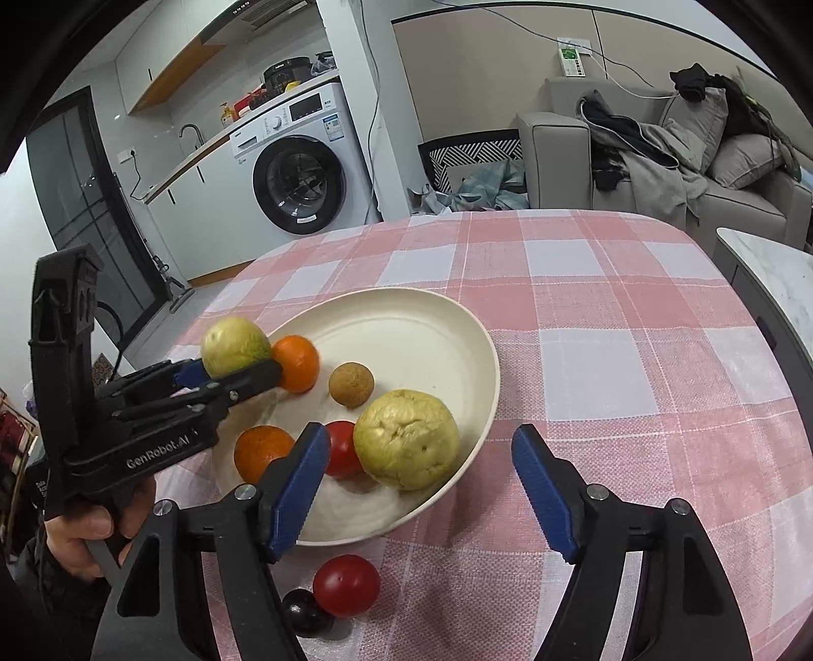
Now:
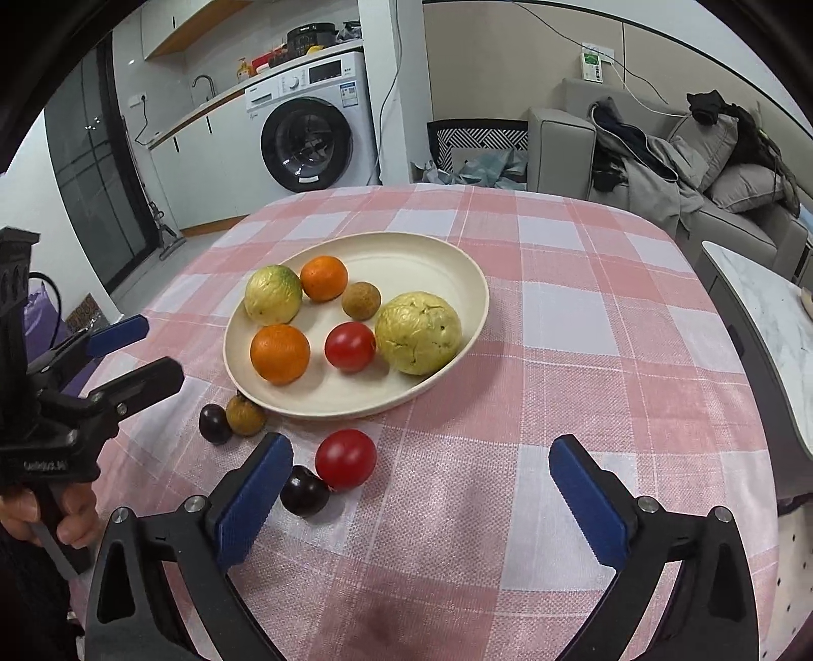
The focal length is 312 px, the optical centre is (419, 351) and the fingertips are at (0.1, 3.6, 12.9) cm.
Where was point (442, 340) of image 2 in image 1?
[429, 462]
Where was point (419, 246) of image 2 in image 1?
[414, 301]
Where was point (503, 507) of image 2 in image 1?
[526, 623]
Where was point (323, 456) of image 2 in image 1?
[320, 585]
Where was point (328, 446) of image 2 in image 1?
[325, 574]
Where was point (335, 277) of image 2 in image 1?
[306, 365]
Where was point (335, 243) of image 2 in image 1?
[323, 308]
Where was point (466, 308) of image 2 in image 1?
[474, 381]
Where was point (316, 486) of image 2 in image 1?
[318, 614]
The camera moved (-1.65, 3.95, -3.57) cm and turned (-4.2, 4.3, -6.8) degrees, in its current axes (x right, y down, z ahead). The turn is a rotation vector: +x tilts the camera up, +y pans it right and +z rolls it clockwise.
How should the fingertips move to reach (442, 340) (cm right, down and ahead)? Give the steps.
Match in image 1: (429, 462)
Lens distortion: small
Corrected for the turn = (429, 462) rotated by (4.2, -4.3, 6.8) degrees = (394, 436)
Shift in y = 436 - 340 = 96 px
Pixels from centre = 436 - 351 = 85 px
Depth = (focal length · move down - pixels from centre · move ahead) / shift = (312 · 3.95 - 85 · (-3.57)) / 96 = (1232.4 - (-303.45)) / 96 = 1535.85 / 96 = 16.0 cm
Right of the camera = (x - centre x) · depth / focal length = (442 - 419) · 16.0 / 312 = 1.2 cm
Down from the camera = (y - centre y) · depth / focal length = (340 - 351) · 16.0 / 312 = -0.6 cm
Offset = (right, down, depth) - fingertips = (1.2, -0.6, 16.0) - (0.1, 3.6, 12.9) = (1.1, -4.2, 3.1) cm
Is that point where the fingertips would close? no
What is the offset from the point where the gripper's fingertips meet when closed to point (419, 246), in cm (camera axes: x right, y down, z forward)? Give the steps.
Match in image 1: (414, 301)
Lens distortion: too large to triangulate
Estimated depth ≈ 27.9 cm
Right of the camera ≈ 0.0 cm
Down from the camera ≈ -9.7 cm
Offset = (right, down, depth) - fingertips = (0.0, -9.7, 27.9) - (0.1, 3.6, 12.9) = (-0.1, -13.3, 15.0) cm
Is that point where the fingertips would close? no
